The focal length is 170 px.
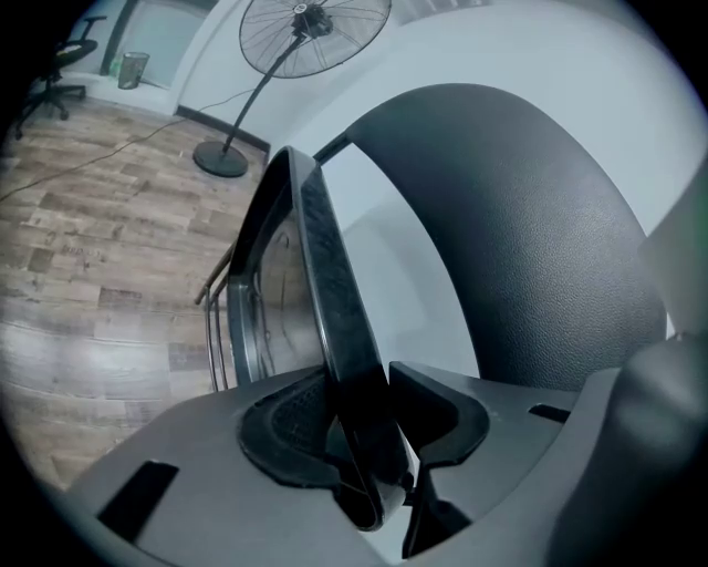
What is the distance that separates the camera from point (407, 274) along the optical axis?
30.1cm

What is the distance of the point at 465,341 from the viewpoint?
0.755 feet

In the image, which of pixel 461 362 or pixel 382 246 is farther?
pixel 382 246

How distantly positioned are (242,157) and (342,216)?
1234mm

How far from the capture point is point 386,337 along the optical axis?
1.029 feet

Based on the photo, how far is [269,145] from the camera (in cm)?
116.7

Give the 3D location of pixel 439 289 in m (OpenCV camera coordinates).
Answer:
(0.136, 0.010, 0.264)

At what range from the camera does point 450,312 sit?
25.0cm

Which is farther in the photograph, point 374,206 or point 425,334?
point 374,206

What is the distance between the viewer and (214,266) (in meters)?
0.630

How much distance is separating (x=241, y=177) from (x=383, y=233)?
1218mm

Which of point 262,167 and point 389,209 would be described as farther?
point 262,167

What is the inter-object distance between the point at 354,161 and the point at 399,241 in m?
0.318

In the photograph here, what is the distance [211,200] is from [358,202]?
91.3cm

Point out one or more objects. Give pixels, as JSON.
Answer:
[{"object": "seat panel", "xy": [322, 277]}]

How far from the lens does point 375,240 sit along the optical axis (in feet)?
1.165

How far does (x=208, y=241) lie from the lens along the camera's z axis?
641 mm

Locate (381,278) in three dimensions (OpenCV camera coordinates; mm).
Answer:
(46, -10, 336)
